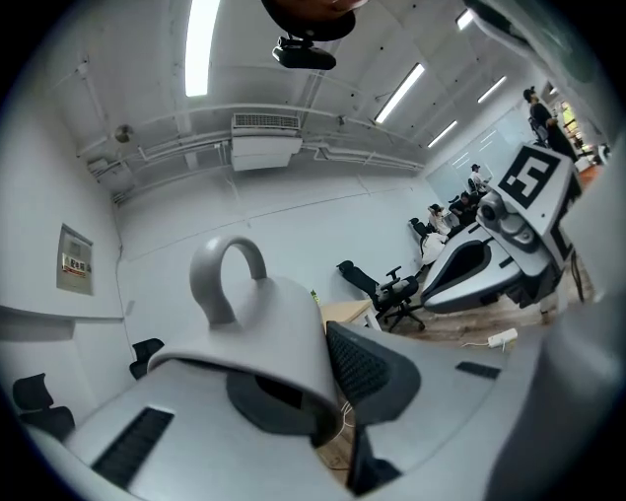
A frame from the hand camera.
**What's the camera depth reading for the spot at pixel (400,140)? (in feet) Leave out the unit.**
11.4

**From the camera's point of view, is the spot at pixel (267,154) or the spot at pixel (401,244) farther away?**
spot at pixel (401,244)

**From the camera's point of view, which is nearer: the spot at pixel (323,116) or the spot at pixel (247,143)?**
spot at pixel (247,143)

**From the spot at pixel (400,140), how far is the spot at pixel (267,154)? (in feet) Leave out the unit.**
13.7

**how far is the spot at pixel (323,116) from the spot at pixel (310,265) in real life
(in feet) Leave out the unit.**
9.0

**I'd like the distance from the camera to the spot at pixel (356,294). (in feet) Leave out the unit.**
6.6

